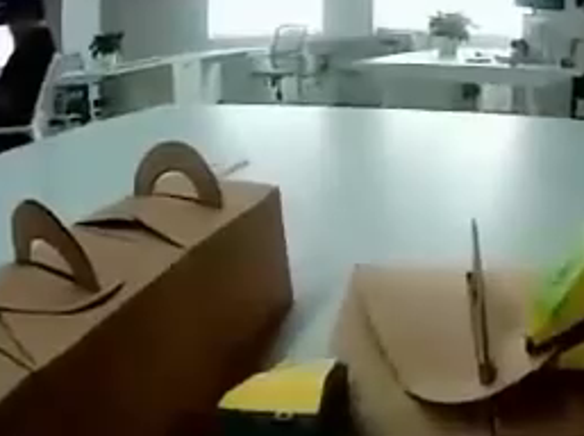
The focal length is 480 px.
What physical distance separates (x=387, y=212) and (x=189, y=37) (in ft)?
18.000

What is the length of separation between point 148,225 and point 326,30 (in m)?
4.833

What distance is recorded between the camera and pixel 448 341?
0.136 metres

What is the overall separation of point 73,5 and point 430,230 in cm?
631.6

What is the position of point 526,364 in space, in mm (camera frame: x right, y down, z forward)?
(60, 41, 115)

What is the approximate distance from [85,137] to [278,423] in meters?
0.980

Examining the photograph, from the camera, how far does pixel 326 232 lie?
0.431 meters

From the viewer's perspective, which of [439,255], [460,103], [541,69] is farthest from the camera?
[460,103]

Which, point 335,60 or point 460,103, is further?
point 335,60

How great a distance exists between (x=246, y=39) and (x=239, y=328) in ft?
17.180

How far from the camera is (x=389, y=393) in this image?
12.3 cm

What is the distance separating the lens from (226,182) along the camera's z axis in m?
0.306

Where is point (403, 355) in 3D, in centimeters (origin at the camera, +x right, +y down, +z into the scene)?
(3.0, 4.0, 13.4)

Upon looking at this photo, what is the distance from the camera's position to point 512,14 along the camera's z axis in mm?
3862

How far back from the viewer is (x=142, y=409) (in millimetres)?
189

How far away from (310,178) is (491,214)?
23.4cm

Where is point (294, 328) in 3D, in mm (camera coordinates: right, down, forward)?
(-1, 69, 300)

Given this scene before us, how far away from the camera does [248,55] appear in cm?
470.0

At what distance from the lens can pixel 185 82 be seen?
4.258 meters

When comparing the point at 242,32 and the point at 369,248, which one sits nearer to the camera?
the point at 369,248

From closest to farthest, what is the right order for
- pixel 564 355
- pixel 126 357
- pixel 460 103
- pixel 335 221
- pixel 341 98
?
pixel 564 355 → pixel 126 357 → pixel 335 221 → pixel 460 103 → pixel 341 98

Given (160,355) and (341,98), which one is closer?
(160,355)

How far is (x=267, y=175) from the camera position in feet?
1.994
